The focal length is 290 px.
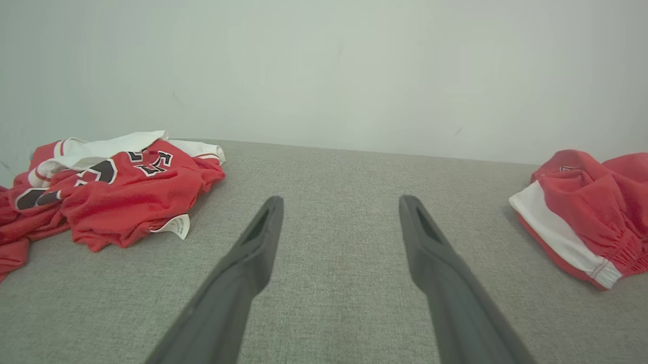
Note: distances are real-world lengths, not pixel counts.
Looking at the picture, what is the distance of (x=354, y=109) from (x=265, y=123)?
0.192 metres

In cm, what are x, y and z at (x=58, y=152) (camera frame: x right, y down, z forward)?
(-31.9, -3.5, 34.4)

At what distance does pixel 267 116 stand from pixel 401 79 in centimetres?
28.7

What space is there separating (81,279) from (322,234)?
198 millimetres

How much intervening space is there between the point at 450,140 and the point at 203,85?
53.4 cm

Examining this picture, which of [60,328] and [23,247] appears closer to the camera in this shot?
[60,328]

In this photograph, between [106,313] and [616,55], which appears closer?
[106,313]

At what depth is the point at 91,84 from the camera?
609 mm

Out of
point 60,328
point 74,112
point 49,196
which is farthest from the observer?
point 74,112

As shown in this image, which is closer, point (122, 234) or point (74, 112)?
point (122, 234)

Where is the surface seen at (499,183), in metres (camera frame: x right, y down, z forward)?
(0.241, 0.002, 0.377)

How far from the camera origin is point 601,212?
218mm

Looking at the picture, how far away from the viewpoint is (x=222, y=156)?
386 mm

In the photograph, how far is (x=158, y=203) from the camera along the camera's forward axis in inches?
10.06

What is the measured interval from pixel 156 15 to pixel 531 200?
2.223 feet

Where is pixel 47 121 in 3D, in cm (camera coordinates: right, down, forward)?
(-62.5, -13.9, 64.9)

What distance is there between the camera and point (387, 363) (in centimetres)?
17.3

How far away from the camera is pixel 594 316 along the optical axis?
200mm

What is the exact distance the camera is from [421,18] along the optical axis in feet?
1.711

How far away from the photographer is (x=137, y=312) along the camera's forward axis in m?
0.199

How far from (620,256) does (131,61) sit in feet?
2.586

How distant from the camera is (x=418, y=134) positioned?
0.618m

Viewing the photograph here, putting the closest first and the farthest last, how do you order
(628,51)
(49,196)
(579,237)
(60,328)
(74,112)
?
(60,328), (579,237), (49,196), (628,51), (74,112)
